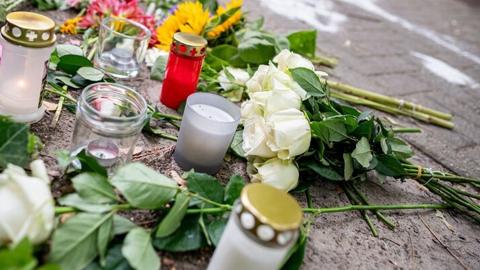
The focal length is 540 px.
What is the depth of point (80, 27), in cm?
93.4
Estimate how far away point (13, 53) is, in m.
0.592
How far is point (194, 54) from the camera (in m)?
0.738
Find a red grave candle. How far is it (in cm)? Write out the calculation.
Pixel: (182, 68)
Endpoints: (171, 107), (193, 33)
Span in the image = √((193 - 171)² + (107 - 33)²) = 77 px
Physical span ≈ 10.8 cm
Distance = focal length × physical span / span in the image = 540 × 10.8 / 77 = 75.7 cm
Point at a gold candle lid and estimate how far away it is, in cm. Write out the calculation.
Pixel: (268, 214)
Endpoints: (241, 194), (296, 235)
Span in the image = √((296 - 241)² + (235 - 194)²) = 69 px
Physical span ≈ 5.9 cm
Distance = focal length × physical span / span in the image = 540 × 5.9 / 69 = 46.2 cm
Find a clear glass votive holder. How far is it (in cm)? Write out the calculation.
Pixel: (108, 124)
Endpoints: (98, 162), (120, 84)
Span in the image = √((120 - 98)² + (162 - 84)²) = 81 px
Physical span ≈ 9.2 cm
Distance = focal length × physical span / span in the image = 540 × 9.2 / 81 = 61.3 cm
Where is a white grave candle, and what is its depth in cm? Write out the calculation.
Pixel: (206, 132)
Endpoints: (193, 168), (218, 95)
Span in the image = √((218 - 193)² + (168 - 95)²) = 77 px
Physical span ≈ 9.4 cm
Distance = focal length × physical span / span in the image = 540 × 9.4 / 77 = 65.9 cm
